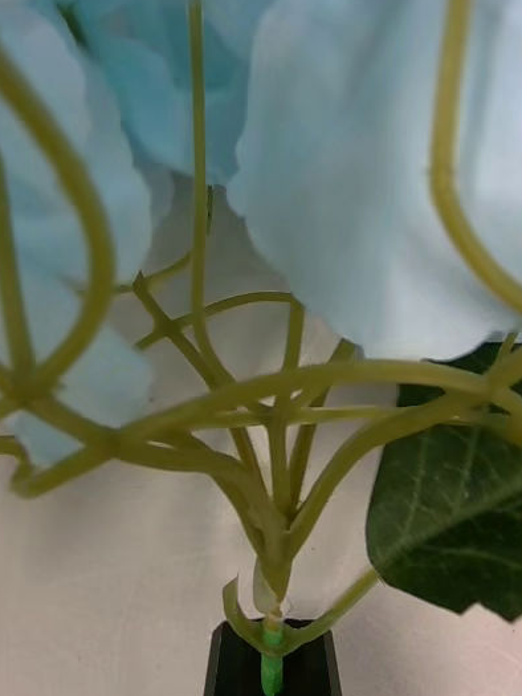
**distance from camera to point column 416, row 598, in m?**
Close to 0.103 m.

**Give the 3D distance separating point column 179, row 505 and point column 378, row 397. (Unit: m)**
Estimated: 0.050 m.

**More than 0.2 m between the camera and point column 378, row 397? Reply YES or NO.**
NO.

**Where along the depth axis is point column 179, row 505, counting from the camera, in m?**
Point column 179, row 505 sits about 0.115 m away.

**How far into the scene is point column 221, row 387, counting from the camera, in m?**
Roughly 0.104 m.

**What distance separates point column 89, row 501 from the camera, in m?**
About 0.118 m from the camera.

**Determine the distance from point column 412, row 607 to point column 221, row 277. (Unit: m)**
roughly 0.082 m

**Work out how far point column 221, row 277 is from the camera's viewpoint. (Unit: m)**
Roughly 0.109 m.

